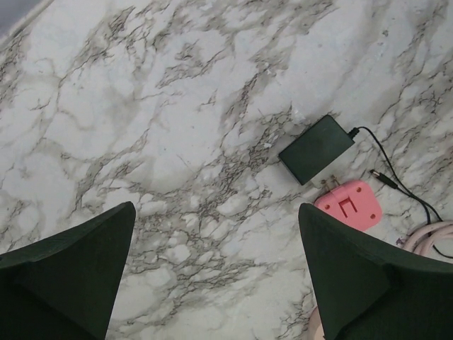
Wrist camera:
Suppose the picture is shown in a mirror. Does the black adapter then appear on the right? no
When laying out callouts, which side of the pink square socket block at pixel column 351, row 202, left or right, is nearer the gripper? left
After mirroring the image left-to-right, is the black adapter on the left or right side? left
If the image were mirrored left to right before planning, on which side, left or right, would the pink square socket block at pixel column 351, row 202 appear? left
